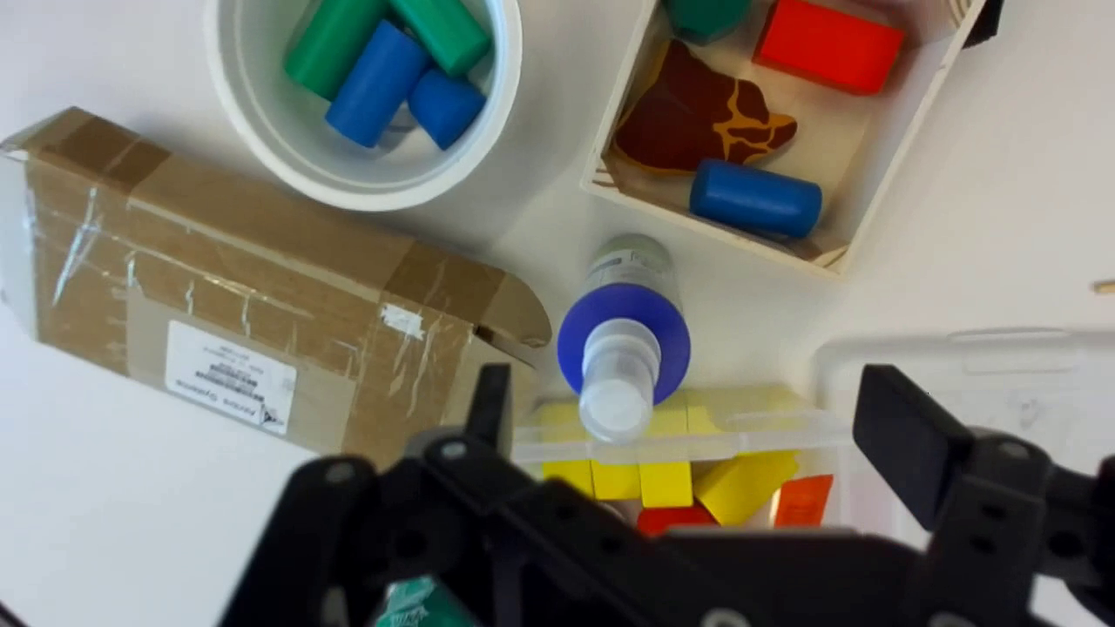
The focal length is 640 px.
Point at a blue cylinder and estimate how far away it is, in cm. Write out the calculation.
Position in the image: (749, 198)
Edge pixels: (693, 185), (818, 216)
Size in the image = sqrt((818 - 693)**2 + (216 - 185)**2) = 129 px
Real size ~ 6.5 cm
Distance = focal length * real size / size in the image = 640 * 6.5 / 129 = 32.2 cm
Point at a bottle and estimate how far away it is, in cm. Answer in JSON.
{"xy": [625, 333], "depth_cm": 24.0}
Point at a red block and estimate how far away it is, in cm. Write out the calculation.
Position in the image: (826, 46)
Edge pixels: (765, 27), (891, 66)
Size in the image = sqrt((891 - 765)**2 + (66 - 27)**2) = 132 px
Real size ~ 6.2 cm
Distance = focal length * real size / size in the image = 640 * 6.2 / 132 = 30.1 cm
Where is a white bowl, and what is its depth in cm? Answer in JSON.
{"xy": [396, 175], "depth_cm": 33.9}
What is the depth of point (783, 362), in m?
0.381
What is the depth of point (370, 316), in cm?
33.2
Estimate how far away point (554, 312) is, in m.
0.389
